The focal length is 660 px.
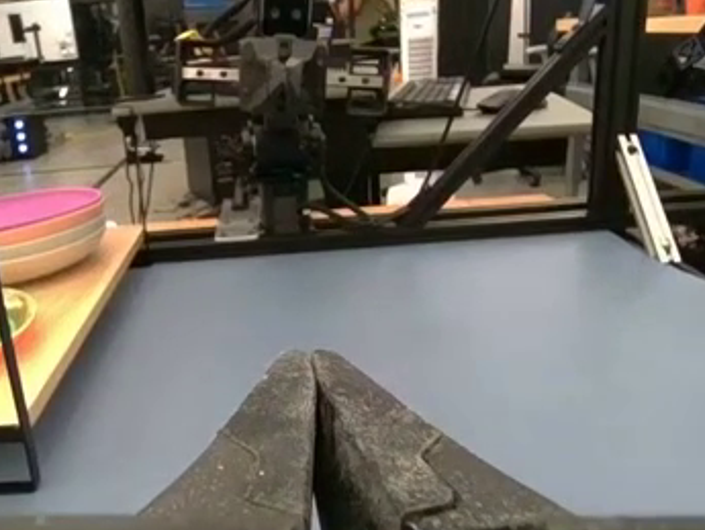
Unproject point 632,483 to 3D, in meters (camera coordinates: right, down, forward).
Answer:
(0.144, 0.115, 0.368)

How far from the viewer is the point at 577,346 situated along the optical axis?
0.517m

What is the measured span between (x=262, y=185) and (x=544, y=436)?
456 mm

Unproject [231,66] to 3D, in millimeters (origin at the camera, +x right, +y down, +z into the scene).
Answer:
(-108, -176, 581)

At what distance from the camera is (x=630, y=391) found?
45.5 centimetres

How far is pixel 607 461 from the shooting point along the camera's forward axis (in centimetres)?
38.8

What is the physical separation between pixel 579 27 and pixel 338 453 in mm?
776

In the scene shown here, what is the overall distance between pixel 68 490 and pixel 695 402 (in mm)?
387

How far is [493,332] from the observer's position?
545 millimetres

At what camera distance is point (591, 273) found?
655 mm

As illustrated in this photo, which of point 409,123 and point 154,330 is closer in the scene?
point 154,330

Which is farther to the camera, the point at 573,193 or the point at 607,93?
the point at 573,193

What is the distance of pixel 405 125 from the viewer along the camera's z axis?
1.144 metres

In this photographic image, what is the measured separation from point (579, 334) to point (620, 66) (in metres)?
0.365

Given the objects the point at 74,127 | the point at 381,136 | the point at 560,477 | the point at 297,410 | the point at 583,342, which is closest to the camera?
the point at 297,410

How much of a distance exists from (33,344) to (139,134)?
722 millimetres

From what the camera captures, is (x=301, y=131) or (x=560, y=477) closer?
(x=560, y=477)

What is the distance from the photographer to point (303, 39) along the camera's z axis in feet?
1.953

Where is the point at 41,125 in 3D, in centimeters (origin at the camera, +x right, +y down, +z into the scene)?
(-189.4, -85.2, 380.8)

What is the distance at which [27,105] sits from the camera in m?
3.811

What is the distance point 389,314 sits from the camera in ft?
1.927

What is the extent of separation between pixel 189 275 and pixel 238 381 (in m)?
0.250

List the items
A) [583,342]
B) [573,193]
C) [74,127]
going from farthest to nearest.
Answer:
[74,127] → [573,193] → [583,342]
